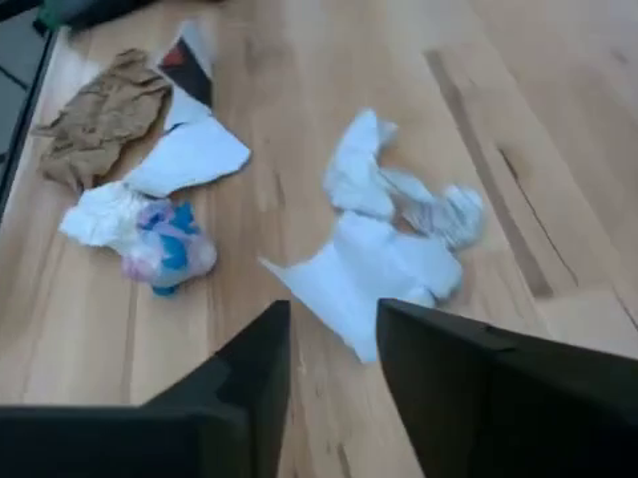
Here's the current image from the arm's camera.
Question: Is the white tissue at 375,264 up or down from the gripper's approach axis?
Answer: You'd move down.

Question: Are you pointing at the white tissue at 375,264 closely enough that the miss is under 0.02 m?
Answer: No.

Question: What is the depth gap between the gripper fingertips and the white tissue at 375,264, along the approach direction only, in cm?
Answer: 11.0 cm more.

